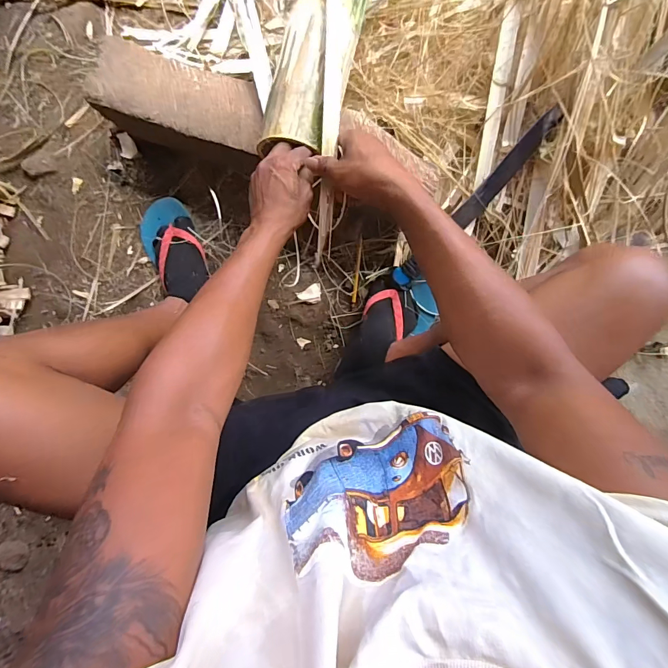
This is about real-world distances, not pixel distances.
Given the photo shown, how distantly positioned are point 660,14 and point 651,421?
2.150 feet

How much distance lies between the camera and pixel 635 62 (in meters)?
0.538

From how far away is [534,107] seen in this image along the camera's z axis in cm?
61.3

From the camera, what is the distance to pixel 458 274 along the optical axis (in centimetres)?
36.5

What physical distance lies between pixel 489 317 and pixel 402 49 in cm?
52.4

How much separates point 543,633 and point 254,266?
0.352 meters

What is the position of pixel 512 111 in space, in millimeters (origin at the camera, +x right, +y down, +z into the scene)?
(284, -354, 611)

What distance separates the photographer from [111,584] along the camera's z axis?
19.0 centimetres

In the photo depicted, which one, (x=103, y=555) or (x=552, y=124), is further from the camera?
(x=552, y=124)

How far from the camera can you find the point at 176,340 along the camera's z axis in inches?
12.54

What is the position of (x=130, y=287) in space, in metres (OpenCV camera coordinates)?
(-0.411, -0.093, 0.774)

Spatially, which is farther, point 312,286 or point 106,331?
point 312,286

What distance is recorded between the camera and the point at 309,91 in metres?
0.474

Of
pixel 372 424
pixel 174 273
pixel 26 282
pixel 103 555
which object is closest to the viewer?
pixel 103 555

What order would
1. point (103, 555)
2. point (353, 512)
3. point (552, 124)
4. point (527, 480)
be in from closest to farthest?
point (103, 555) → point (527, 480) → point (353, 512) → point (552, 124)

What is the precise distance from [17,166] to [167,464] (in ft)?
2.764

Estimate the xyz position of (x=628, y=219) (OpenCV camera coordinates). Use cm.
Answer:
(46.8, -18.2, 61.0)

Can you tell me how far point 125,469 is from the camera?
24.2cm

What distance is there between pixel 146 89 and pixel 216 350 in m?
0.526

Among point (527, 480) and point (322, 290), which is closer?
point (527, 480)

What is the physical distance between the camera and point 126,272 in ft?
2.524

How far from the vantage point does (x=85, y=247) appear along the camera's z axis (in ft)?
2.509

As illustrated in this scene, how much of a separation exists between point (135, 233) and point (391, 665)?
31.57 inches
